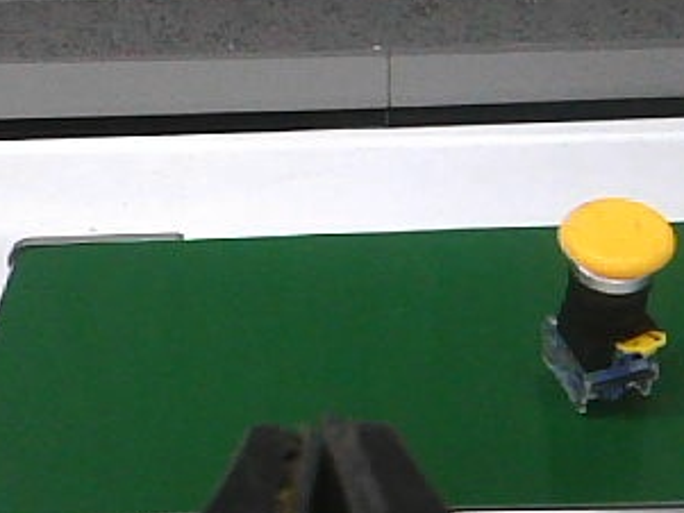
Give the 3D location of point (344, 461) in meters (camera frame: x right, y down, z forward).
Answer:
(0.000, 0.019, 0.105)

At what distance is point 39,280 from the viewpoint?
1.595 feet

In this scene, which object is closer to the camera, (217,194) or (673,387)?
(673,387)

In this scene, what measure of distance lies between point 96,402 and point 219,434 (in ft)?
0.170

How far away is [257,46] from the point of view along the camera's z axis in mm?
645

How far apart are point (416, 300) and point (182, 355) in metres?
0.100

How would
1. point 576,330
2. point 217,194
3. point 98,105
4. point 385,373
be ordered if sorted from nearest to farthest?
point 576,330
point 385,373
point 217,194
point 98,105

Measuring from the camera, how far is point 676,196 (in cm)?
61.7

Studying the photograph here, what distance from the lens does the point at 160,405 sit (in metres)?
0.431

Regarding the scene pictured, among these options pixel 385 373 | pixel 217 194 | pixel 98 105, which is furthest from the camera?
pixel 98 105

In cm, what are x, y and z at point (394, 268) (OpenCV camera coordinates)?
(2.3, 0.5, 48.3)

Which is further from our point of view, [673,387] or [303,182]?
[303,182]

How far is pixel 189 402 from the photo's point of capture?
16.98 inches

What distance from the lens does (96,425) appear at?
42.4 centimetres

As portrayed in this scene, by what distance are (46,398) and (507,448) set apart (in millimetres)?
179

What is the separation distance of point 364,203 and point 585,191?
123mm

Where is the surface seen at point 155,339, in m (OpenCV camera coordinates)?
(-0.077, 0.034, 0.458)

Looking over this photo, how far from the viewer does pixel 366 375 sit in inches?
17.27

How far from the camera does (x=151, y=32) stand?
0.638m

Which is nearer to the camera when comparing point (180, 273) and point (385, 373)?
point (385, 373)

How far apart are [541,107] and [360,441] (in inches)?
23.35

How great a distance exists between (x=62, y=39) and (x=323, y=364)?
11.95 inches

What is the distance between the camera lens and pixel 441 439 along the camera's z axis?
413mm
